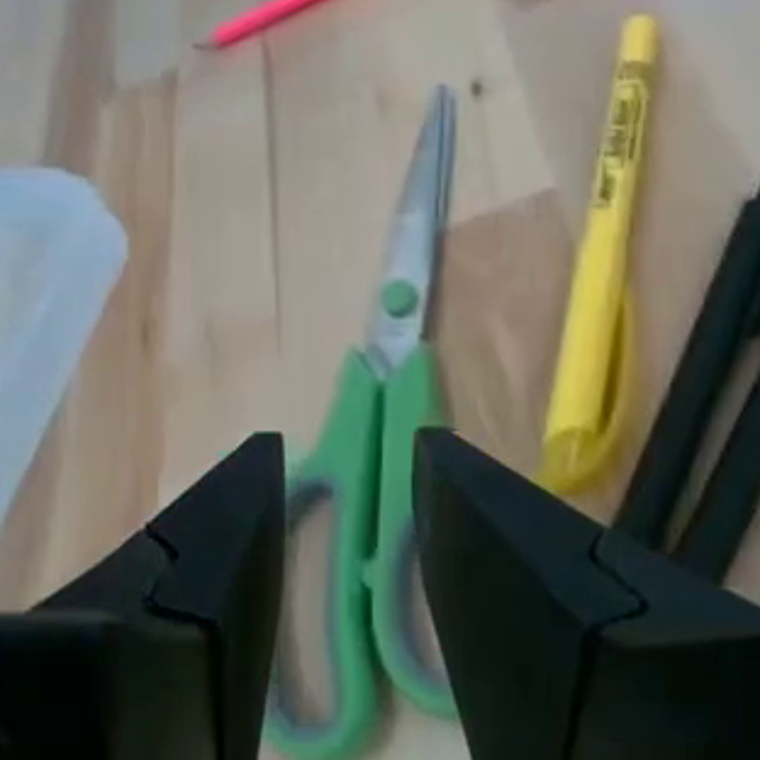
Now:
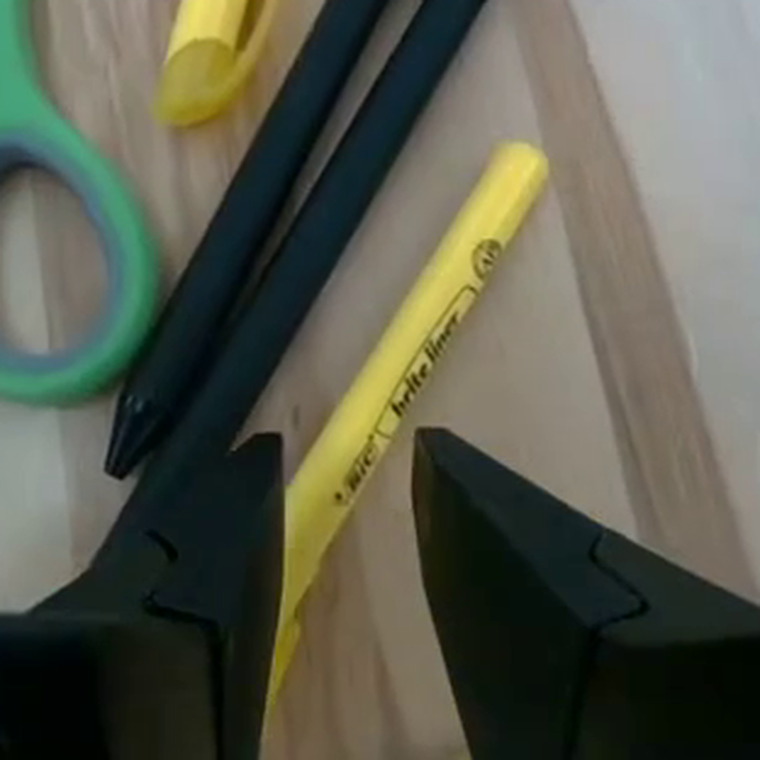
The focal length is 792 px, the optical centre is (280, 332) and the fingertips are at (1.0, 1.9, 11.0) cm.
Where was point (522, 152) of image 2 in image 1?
out of view
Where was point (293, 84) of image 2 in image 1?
[652, 450]
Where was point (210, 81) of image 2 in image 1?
[581, 458]
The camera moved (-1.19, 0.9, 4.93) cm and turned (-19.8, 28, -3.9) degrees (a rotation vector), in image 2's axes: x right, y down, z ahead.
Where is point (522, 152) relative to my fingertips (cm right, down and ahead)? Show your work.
In image 1: out of view, so can't triangulate
Depth ≈ 13.4 cm
Right of the camera = (x - centre x) × depth / focal length = (522 - 280) × 13.4 / 792 = 4.1 cm
Down from the camera = (y - centre y) × depth / focal length = (152 - 332) × 13.4 / 792 = -3.0 cm
Offset = (right, down, depth) - fingertips = (4.1, -3.0, 13.4) - (1.0, 1.9, 11.0) = (3.1, -4.9, 2.4) cm
Would closing now pinch that exact spot? no
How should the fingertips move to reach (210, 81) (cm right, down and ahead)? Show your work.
In image 1: (581, 458)
Lens distortion: small
Without the rotation = (581, 458) rotated by (19.8, -28, 3.9) degrees = (178, 183)
Disparity in y = 183 - 81 = 102 px
Pixels from centre = 183 - 332 = -149 px
Depth = (focal length × move down - pixels from centre × move ahead) / disparity = (792 × 0.9 - (-149) × 4.93) / 102 = (712.8 - (-734.57)) / 102 = 1447.37 / 102 = 14.2 cm
Right of the camera = (x - centre x) × depth / focal length = (210 - 280) × 14.2 / 792 = -1.3 cm
Down from the camera = (y - centre y) × depth / focal length = (81 - 332) × 14.2 / 792 = -4.5 cm
Offset = (right, down, depth) - fingertips = (-1.3, -4.5, 14.2) - (1.0, 1.9, 11.0) = (-2.3, -6.4, 3.2) cm
Would closing now pinch that exact spot? no
